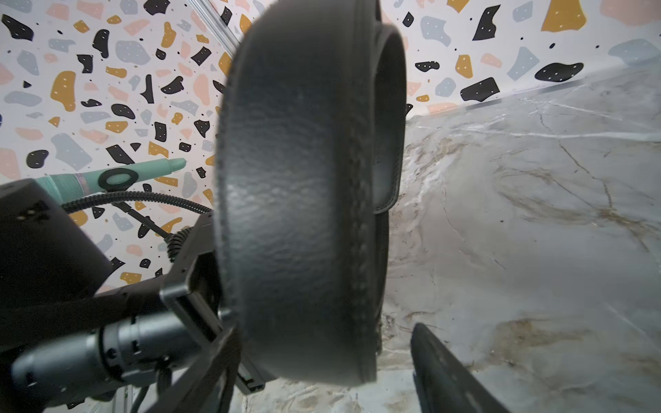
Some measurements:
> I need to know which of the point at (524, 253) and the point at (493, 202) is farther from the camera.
the point at (493, 202)
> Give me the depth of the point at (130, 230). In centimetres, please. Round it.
55 cm
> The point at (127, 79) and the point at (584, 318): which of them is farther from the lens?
the point at (127, 79)
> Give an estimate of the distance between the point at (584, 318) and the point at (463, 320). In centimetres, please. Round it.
8 cm
